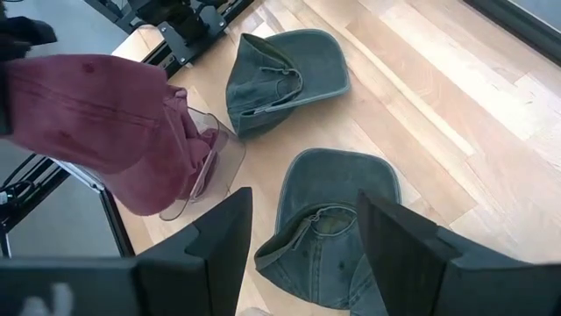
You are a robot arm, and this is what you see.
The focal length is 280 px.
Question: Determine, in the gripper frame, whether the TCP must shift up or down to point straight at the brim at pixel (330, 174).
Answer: You'd move down.

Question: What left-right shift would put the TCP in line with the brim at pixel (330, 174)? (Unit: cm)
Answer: 6.2cm right.

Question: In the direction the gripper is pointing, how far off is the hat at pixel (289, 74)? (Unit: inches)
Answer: 16.4in or so.

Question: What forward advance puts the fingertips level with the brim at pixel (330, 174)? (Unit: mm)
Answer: Roughly 284mm ahead of the tips.

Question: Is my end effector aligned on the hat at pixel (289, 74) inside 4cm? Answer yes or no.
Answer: Yes

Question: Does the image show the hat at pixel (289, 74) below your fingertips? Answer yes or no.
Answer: No.

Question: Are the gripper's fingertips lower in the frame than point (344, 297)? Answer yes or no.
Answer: No.

